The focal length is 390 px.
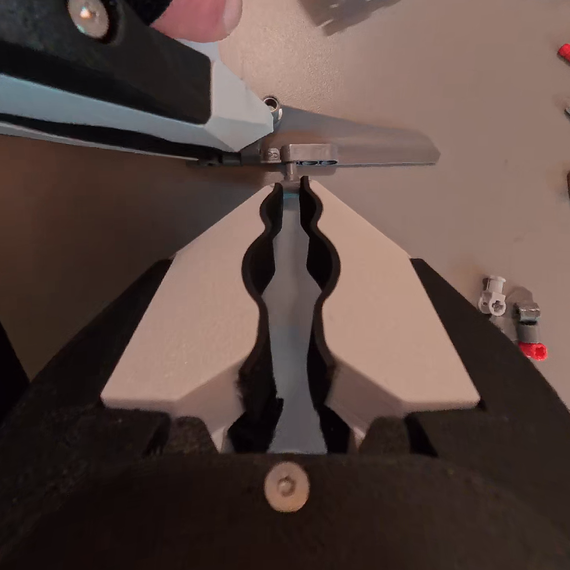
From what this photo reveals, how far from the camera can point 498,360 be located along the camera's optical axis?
0.240 ft

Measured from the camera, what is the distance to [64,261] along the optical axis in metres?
0.15

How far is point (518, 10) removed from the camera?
0.521 ft

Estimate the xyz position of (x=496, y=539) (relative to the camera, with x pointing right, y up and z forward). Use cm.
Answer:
(2.5, -2.9, 5.1)

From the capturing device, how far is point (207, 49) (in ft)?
0.30

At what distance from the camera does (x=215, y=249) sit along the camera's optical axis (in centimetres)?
9.7

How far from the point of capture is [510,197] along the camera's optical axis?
0.17 meters

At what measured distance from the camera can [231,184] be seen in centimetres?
15.2

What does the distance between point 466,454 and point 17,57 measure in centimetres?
8.0

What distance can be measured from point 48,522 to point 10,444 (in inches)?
0.67

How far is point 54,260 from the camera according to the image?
148mm

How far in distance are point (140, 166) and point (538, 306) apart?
0.17 m

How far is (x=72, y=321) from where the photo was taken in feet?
0.49

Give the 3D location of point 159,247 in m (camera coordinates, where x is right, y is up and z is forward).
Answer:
(-0.049, 0.017, 0.152)

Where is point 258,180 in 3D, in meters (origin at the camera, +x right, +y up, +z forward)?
(-0.011, 0.045, 0.154)
